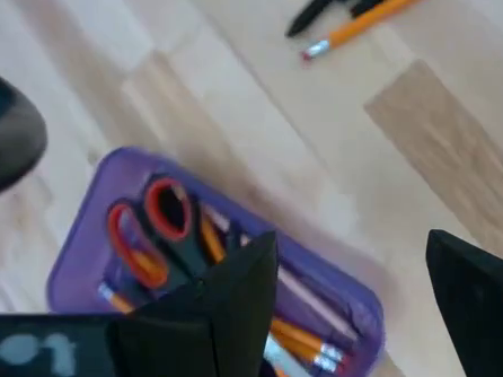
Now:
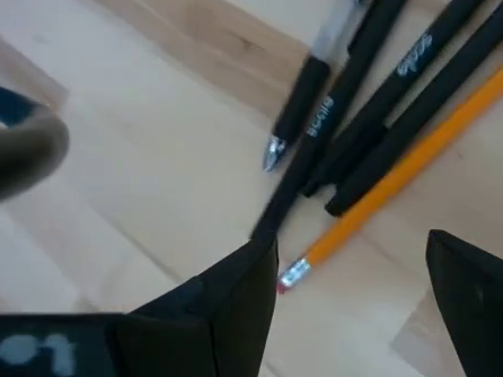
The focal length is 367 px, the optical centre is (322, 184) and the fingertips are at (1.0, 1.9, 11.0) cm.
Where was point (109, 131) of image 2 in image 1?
out of view
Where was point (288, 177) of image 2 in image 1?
out of view
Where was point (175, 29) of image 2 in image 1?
out of view
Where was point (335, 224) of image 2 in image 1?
[350, 23]
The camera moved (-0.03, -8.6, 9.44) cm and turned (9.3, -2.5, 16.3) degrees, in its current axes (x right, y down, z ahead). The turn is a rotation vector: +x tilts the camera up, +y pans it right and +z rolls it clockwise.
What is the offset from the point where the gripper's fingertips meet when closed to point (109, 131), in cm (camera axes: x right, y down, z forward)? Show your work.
Match in image 1: out of view, so can't triangulate
Depth ≈ 20.6 cm
Right of the camera = (x - centre x) * depth / focal length = (109 - 322) * 20.6 / 367 = -12.0 cm
Down from the camera = (y - centre y) * depth / focal length = (131 - 184) * 20.6 / 367 = -3.0 cm
From the fingertips = (right, down, depth) - fingertips = (-12.0, -3.0, 20.6) - (1.0, 1.9, 11.0) = (-13.0, -4.9, 9.6) cm
Between the fingers? no
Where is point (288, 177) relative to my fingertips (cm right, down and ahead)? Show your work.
Match in image 1: out of view, so can't triangulate
Depth ≈ 16.2 cm
Right of the camera = (x - centre x) * depth / focal length = (288 - 322) * 16.2 / 367 = -1.5 cm
Down from the camera = (y - centre y) * depth / focal length = (177 - 184) * 16.2 / 367 = -0.3 cm
From the fingertips = (right, down, depth) - fingertips = (-1.5, -0.3, 16.2) - (1.0, 1.9, 11.0) = (-2.5, -2.2, 5.2) cm
Between the fingers? no
